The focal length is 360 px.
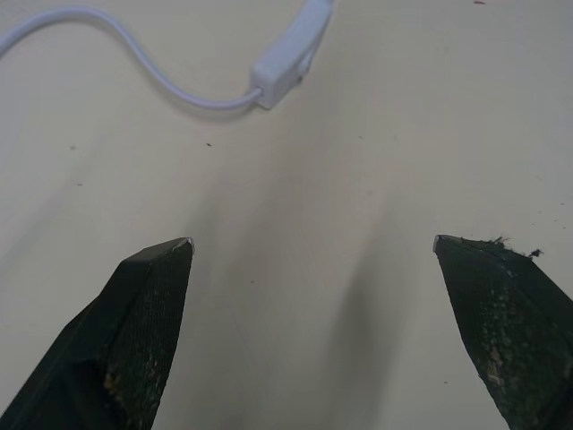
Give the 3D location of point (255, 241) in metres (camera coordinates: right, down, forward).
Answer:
(-0.013, 0.010, 0.148)

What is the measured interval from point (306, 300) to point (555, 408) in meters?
0.089

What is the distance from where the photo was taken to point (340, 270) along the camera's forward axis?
14.6 centimetres

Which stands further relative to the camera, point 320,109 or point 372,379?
point 320,109

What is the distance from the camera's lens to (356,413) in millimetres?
127

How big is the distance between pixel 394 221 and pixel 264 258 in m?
0.060

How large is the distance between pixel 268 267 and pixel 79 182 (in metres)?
0.088

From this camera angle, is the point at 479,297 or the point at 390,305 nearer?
the point at 479,297

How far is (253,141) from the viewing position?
0.164m

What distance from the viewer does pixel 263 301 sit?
138 millimetres

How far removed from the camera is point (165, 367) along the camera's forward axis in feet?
0.261

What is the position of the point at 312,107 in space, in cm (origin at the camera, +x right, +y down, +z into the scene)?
(1.3, -5.4, 17.4)

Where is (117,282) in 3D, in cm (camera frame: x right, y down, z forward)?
(-3.4, 1.3, 7.0)

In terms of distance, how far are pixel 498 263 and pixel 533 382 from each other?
0.023 m

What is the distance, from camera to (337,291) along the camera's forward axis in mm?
143

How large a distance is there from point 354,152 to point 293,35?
63mm

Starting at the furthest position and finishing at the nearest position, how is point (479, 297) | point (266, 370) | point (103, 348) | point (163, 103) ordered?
1. point (163, 103)
2. point (266, 370)
3. point (479, 297)
4. point (103, 348)

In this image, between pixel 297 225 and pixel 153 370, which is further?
pixel 297 225

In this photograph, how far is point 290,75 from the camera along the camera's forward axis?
169 mm

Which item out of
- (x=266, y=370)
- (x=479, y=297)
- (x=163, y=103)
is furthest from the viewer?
(x=163, y=103)

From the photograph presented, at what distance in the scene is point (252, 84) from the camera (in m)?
0.166

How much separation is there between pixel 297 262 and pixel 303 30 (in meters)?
0.111

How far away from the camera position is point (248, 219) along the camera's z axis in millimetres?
151
